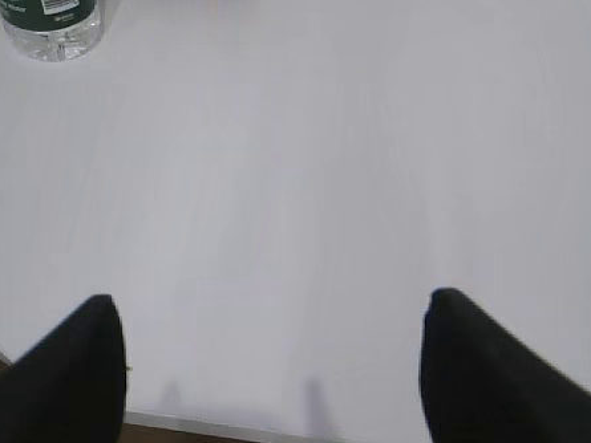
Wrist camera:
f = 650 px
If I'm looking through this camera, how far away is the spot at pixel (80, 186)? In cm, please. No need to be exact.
Estimated at 36 cm.

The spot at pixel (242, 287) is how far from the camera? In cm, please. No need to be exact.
It's about 33 cm away.

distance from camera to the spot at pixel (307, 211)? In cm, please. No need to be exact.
Its depth is about 37 cm.

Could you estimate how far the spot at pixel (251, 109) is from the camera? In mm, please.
409 mm, roughly.

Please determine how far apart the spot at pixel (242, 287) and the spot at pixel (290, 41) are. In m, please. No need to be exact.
Close to 0.20 m.

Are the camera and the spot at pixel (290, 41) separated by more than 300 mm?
yes

